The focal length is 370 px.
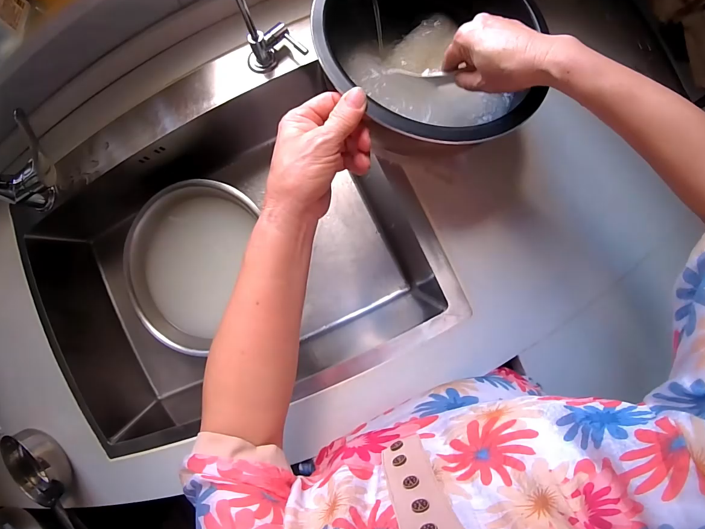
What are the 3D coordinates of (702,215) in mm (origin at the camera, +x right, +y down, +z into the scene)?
(257, -24, 180)

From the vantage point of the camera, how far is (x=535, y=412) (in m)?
0.23

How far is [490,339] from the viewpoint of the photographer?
445 millimetres

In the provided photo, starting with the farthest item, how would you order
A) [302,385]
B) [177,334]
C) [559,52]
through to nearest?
[177,334] > [302,385] > [559,52]

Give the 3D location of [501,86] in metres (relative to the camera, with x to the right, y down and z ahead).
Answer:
(0.120, -0.140, 0.255)

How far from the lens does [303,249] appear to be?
0.952 feet

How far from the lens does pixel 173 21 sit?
377 millimetres

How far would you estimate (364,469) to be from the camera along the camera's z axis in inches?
10.56

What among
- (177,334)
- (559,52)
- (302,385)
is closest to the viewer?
(559,52)

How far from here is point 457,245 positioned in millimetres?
438

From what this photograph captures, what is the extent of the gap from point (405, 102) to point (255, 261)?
22.6 cm

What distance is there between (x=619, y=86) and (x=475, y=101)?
0.19 metres

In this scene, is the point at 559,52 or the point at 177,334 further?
the point at 177,334

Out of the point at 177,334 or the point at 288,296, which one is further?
the point at 177,334

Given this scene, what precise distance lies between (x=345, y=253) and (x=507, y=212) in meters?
0.28

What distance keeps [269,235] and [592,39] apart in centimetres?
59.3

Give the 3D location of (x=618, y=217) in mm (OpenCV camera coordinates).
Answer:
(383, -55, 433)

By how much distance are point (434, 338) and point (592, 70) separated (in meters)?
0.34

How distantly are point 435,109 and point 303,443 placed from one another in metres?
0.43

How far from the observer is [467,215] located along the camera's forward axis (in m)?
0.44

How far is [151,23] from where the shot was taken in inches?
13.95

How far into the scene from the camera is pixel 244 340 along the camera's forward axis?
10.70 inches
